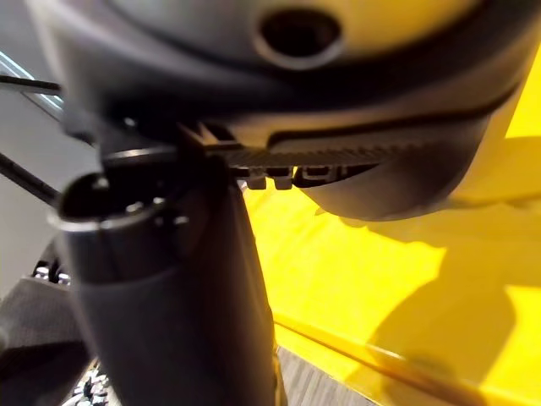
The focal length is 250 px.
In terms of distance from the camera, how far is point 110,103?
53 millimetres

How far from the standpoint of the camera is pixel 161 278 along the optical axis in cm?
4.9

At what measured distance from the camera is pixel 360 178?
118 millimetres

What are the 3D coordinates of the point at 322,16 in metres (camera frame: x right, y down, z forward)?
(0.008, -0.033, 0.043)

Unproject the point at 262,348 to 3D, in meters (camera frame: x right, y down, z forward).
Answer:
(-0.004, 0.040, 0.073)

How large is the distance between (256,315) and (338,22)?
0.069m

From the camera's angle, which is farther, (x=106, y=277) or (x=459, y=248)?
(x=459, y=248)

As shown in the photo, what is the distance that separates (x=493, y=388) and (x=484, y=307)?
3.5cm

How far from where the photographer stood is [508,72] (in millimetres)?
55

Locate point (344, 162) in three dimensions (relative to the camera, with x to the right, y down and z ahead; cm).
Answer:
(1.9, -1.3, 7.3)

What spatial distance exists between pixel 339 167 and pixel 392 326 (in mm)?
97

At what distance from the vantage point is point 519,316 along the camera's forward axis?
115 millimetres

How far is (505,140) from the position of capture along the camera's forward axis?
0.169 m

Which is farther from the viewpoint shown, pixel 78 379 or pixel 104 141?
pixel 78 379

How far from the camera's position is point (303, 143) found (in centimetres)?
6.3

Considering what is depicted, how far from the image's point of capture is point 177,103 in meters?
0.052

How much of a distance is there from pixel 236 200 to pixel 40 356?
159 millimetres

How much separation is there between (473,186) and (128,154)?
0.191 m

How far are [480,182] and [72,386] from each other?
27.5 cm

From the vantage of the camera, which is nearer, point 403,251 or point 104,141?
point 104,141

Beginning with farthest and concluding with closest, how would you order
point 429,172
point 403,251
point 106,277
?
point 403,251
point 429,172
point 106,277

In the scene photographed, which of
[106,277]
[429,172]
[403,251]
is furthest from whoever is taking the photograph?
[403,251]

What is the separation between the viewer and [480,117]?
0.203 feet
